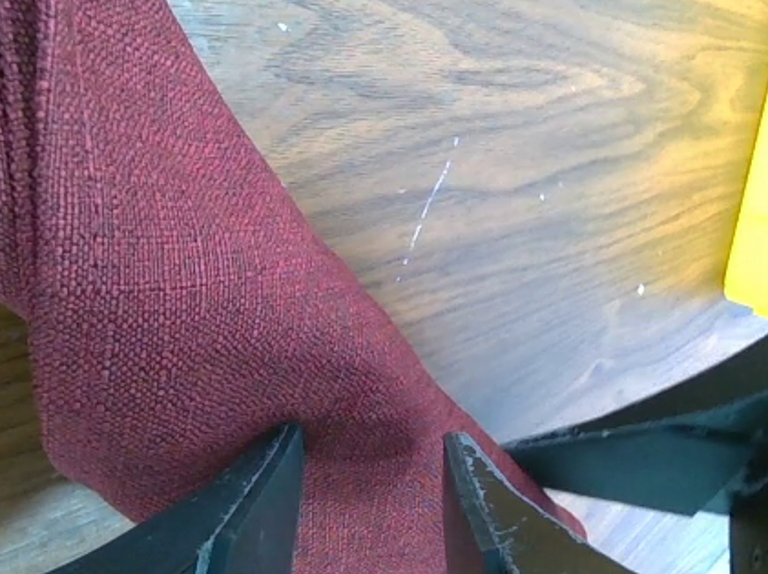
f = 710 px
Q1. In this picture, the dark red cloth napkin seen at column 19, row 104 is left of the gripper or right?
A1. left

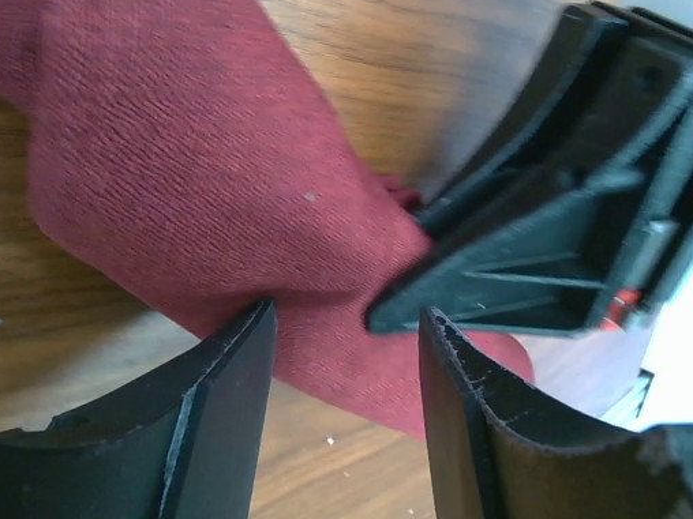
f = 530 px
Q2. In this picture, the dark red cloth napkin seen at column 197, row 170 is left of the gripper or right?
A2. left

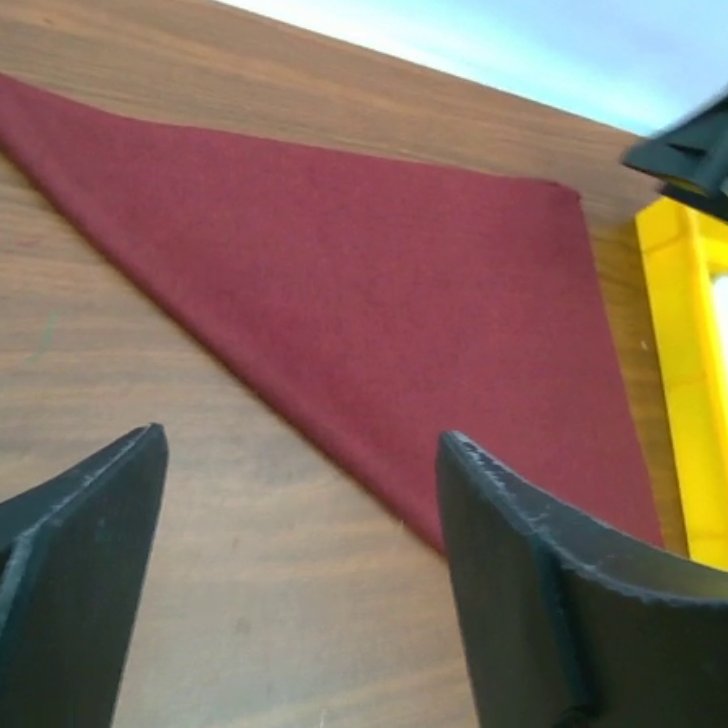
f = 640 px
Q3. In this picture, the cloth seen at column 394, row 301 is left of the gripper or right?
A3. right

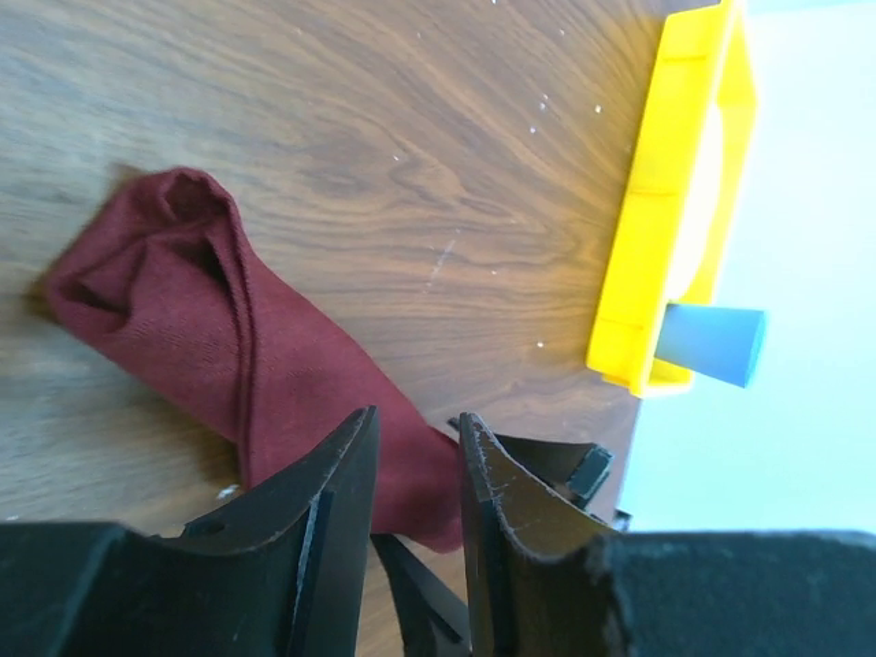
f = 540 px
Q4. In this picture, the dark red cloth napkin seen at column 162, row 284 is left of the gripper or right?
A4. left

